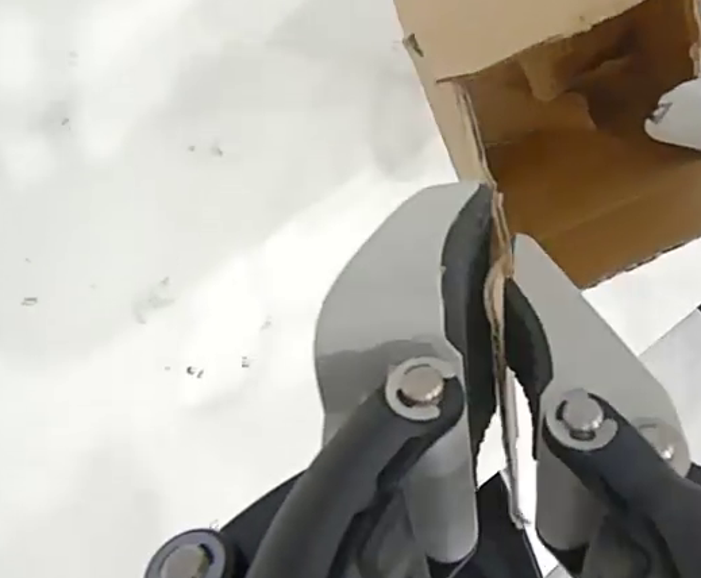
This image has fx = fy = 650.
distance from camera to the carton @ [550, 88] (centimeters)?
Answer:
22.3cm
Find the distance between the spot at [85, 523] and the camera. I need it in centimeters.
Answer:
28.9cm
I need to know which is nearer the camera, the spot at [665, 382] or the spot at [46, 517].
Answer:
the spot at [46, 517]
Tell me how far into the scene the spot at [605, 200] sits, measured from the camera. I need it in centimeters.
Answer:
19.2cm
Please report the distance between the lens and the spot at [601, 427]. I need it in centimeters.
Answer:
8.2cm
